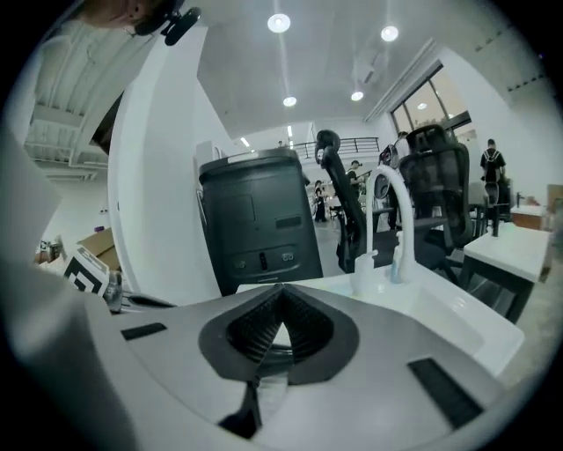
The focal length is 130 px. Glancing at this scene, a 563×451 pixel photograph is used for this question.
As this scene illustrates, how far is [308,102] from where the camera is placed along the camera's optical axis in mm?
4353

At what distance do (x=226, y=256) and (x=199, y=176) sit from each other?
0.391 metres

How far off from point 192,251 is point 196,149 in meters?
1.884

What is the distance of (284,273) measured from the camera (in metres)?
0.612

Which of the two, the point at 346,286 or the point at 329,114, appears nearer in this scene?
the point at 346,286

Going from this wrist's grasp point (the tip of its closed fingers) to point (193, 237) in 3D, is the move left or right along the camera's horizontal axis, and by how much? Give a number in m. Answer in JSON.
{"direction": "left", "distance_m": 0.350}

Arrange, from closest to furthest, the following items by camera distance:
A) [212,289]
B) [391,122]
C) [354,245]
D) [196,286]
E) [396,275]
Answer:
1. [396,275]
2. [196,286]
3. [212,289]
4. [354,245]
5. [391,122]

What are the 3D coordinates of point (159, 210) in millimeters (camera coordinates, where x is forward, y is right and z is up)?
(335, -396, 36)

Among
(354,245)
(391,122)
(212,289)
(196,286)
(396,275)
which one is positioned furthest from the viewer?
(391,122)

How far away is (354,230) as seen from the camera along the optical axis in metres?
0.637

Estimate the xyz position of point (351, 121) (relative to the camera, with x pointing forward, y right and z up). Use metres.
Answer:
(5.033, 3.234, 4.717)

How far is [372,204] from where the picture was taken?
0.313 meters

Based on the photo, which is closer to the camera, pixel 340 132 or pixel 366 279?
pixel 366 279

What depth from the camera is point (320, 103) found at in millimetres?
4387

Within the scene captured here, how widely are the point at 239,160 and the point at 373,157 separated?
697.9cm

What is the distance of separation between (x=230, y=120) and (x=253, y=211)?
20.903 feet

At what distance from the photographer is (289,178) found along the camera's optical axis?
594 mm

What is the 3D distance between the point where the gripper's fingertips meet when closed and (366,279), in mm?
369

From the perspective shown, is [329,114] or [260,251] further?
[329,114]

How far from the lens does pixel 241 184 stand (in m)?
0.570

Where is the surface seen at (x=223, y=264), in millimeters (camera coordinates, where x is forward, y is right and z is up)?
(600, -290, -211)

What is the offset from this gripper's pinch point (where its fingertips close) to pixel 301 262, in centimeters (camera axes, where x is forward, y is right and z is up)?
(51.3, 9.4, -14.7)

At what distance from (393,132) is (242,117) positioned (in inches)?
257.44

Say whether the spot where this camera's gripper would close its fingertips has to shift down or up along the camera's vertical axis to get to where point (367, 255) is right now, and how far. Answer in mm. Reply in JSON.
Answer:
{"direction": "down", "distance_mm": 45}

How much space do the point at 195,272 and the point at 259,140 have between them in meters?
6.573

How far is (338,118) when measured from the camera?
507.8 centimetres

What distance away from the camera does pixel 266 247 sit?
598 mm
